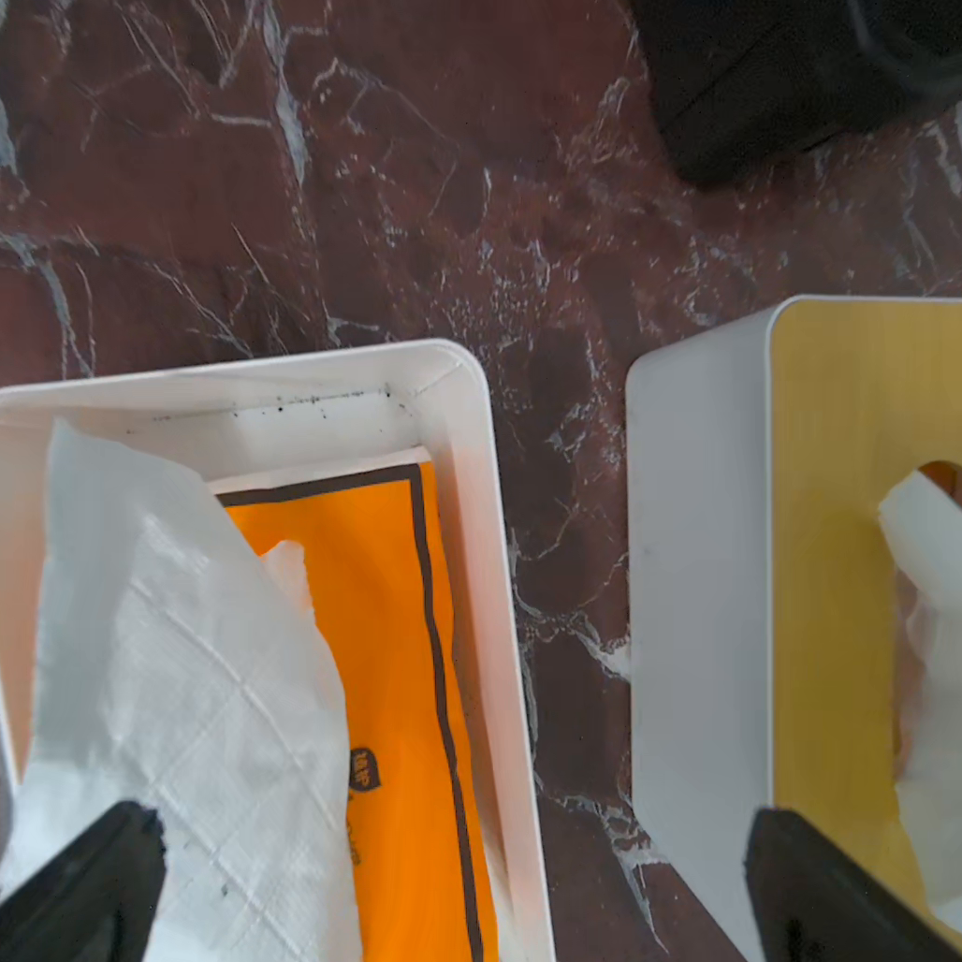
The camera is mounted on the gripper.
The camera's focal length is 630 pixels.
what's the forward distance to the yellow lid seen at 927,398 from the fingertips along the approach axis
0.131 metres
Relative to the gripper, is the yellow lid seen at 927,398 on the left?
No
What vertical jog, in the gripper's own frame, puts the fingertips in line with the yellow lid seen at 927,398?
0.021 metres up
